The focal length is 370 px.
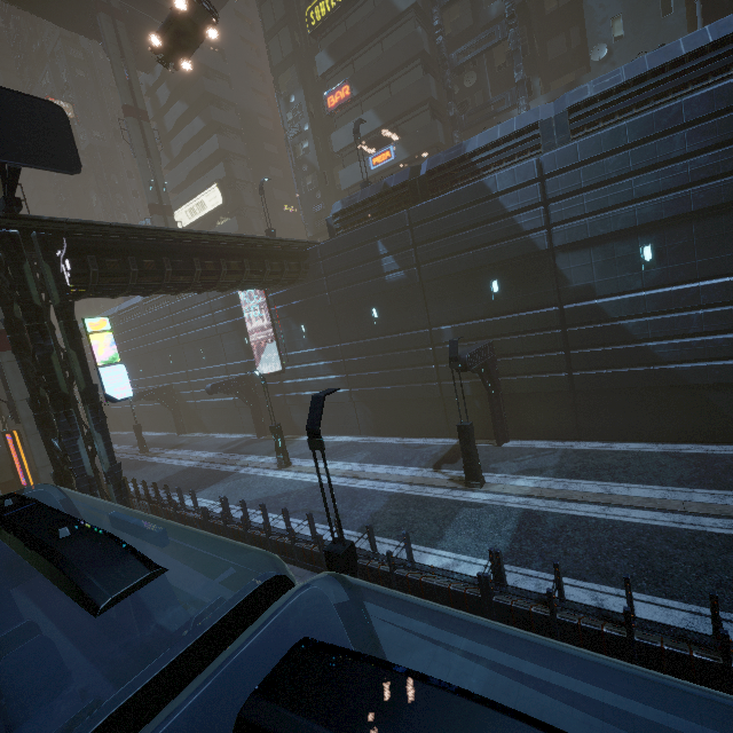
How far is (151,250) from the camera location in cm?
1468

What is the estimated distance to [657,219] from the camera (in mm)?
12875

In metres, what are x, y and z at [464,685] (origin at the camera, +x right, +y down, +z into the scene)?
(1.82, 5.92, 6.80)

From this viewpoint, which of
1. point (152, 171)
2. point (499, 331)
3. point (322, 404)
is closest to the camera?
point (322, 404)

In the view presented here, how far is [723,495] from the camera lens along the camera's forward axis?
34.7ft

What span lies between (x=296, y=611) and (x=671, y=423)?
16520mm

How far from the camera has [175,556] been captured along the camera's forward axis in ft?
44.0

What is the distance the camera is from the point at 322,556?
414 inches

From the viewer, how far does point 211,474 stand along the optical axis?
21.6 metres

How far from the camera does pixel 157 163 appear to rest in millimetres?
36156

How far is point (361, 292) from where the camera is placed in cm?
2052

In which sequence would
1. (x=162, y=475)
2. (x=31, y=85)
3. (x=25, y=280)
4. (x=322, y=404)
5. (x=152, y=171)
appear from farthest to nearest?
(x=31, y=85)
(x=152, y=171)
(x=162, y=475)
(x=25, y=280)
(x=322, y=404)

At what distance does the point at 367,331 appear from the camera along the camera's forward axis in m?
21.1

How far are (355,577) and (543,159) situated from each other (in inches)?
628

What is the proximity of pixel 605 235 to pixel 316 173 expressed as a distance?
89.8 feet

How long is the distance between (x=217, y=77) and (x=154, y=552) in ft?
164

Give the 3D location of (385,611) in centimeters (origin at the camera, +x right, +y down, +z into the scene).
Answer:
(46, 594, 891)

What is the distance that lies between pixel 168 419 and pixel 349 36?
3689 cm

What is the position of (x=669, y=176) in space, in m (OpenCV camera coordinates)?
(10.31, -6.45, 12.48)

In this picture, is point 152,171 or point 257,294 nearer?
point 257,294

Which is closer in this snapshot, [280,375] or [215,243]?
[215,243]

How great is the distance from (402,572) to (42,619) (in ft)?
23.0

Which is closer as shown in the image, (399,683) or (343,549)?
(399,683)
